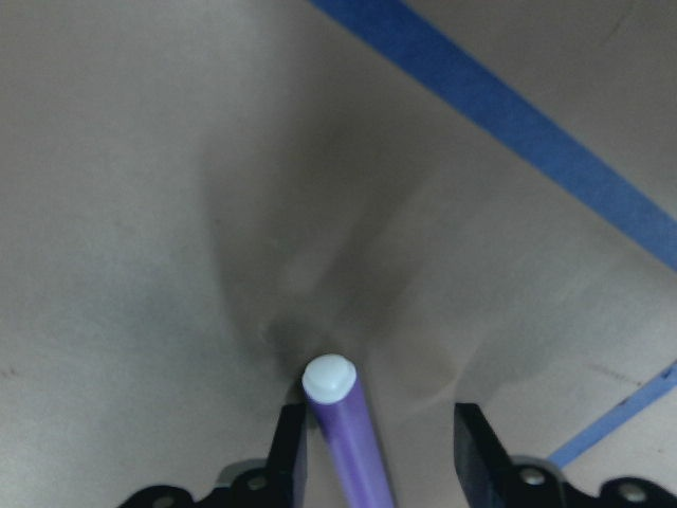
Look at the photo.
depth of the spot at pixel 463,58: 100 millimetres
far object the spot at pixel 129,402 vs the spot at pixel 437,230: the spot at pixel 129,402
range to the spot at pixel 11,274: 120 millimetres
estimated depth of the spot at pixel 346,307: 133 millimetres
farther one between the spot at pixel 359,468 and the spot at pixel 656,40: the spot at pixel 359,468
